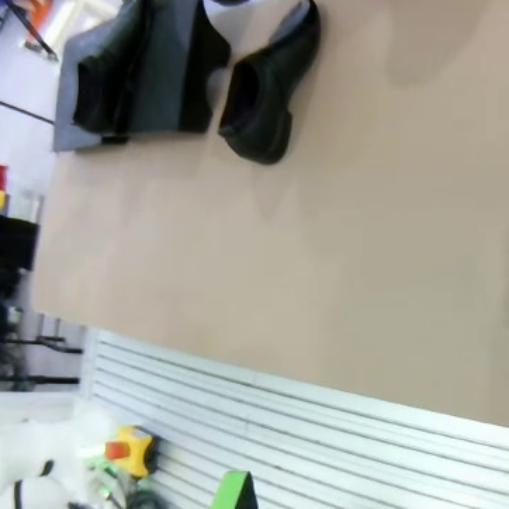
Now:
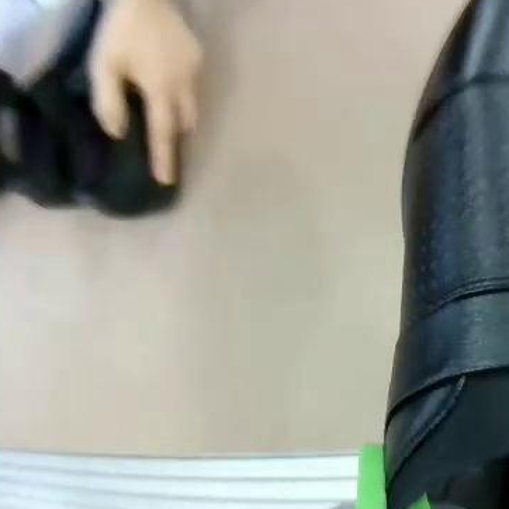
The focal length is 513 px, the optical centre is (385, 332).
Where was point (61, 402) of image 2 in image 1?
[197, 311]
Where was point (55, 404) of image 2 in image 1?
[192, 311]
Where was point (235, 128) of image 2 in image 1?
[407, 140]
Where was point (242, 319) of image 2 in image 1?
[372, 283]
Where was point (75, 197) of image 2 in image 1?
[266, 155]
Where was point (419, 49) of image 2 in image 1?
out of view
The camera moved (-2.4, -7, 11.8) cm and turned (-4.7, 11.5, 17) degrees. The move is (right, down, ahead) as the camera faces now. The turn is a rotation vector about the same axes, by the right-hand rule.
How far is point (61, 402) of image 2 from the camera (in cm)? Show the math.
Match in image 1: (197, 311)
Lens distortion: too large to triangulate
Estimated depth ≈ 53.3 cm
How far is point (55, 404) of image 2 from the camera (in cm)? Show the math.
Match in image 1: (192, 311)
Lens distortion: too large to triangulate
Estimated depth ≈ 53.6 cm
